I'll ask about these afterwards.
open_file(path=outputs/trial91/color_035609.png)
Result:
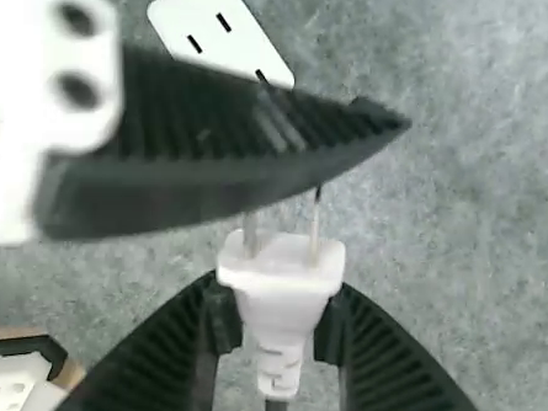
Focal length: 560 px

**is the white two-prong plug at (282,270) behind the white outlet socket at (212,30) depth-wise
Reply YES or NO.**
NO.

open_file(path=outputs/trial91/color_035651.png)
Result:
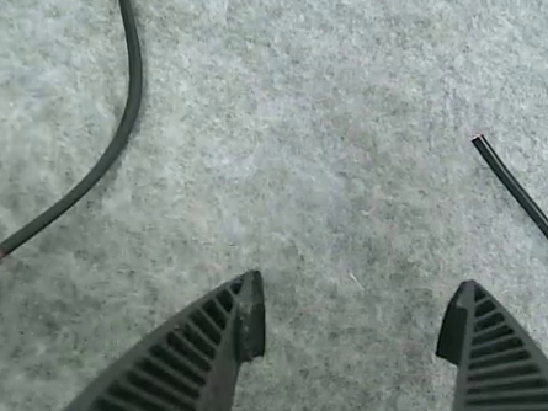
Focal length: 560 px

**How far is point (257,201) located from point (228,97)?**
~0.037 m.

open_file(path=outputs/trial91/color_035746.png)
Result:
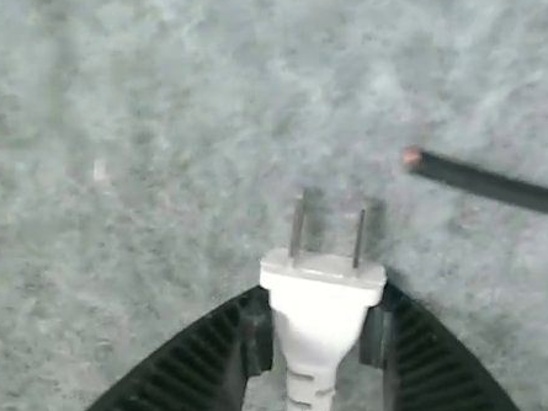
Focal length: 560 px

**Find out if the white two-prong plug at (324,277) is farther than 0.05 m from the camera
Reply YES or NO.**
YES.

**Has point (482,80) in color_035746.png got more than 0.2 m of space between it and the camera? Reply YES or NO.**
NO.

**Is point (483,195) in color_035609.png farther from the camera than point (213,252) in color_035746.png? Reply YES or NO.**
YES.

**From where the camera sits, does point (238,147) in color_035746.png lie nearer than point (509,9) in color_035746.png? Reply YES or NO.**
NO.

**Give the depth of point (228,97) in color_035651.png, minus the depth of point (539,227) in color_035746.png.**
0.072 m.

